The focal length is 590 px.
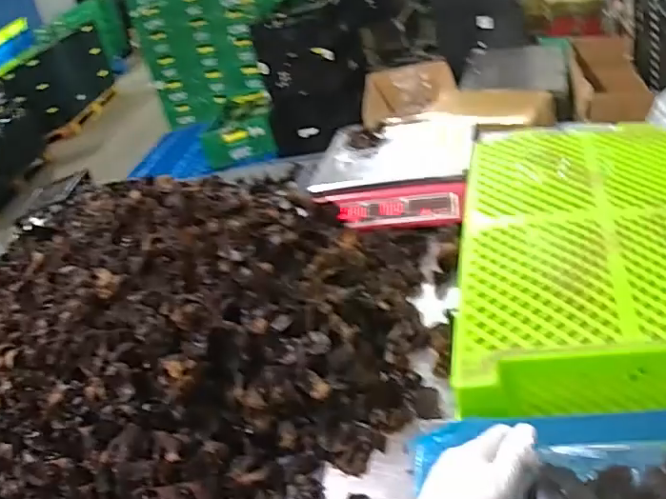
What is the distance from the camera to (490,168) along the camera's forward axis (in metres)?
0.86

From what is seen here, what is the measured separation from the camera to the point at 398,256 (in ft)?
3.38

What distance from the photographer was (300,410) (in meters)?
0.75

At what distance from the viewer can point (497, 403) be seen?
550 mm

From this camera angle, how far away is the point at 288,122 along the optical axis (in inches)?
125.24

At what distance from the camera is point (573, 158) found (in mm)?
833

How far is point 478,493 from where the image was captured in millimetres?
369

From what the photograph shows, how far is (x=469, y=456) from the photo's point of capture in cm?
40.1
